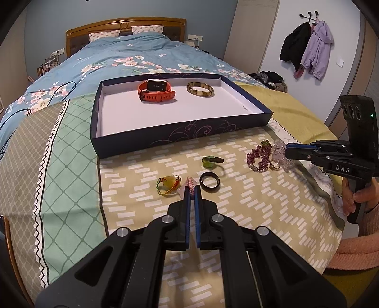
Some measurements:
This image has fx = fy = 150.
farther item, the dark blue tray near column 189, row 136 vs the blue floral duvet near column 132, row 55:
blue floral duvet
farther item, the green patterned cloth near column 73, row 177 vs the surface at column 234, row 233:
green patterned cloth near column 73, row 177
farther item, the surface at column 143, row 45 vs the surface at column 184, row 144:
surface at column 143, row 45
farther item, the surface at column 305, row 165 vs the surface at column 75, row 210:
surface at column 305, row 165
